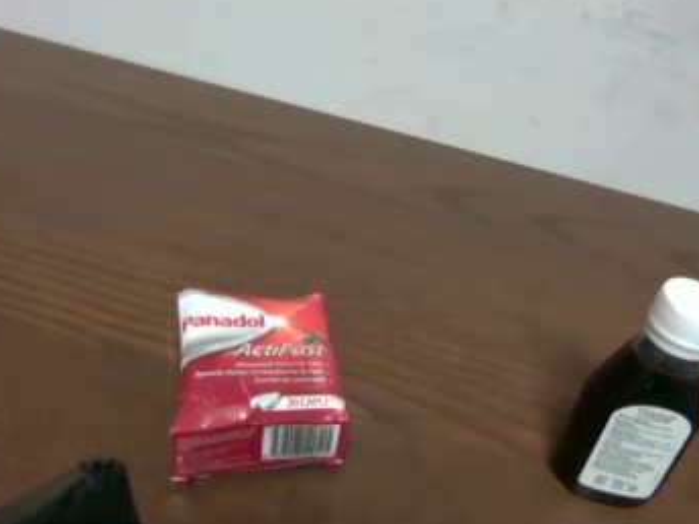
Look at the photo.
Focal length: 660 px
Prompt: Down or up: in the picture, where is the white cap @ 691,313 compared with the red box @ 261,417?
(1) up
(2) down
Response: 1

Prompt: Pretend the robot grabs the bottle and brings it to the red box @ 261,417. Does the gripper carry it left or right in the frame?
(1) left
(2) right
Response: 1

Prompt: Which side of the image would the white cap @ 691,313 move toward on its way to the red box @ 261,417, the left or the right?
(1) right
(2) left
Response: 2

